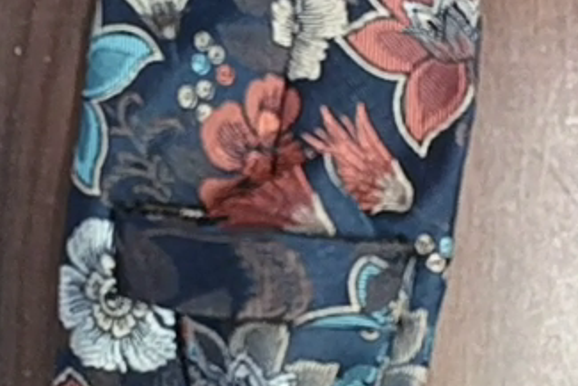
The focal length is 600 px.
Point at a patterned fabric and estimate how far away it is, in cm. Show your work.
Location: (278, 107)
Endpoints: (79, 138), (459, 182)
Size in pixels = √((459 - 79)² + (182 - 138)²) = 383 px
Real size ≈ 6.1 cm
Depth = focal length · real size / size in pixels = 600 · 6.1 / 383 = 9.6 cm
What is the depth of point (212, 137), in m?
0.096
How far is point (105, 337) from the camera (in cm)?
9.0
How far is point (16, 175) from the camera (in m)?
0.106
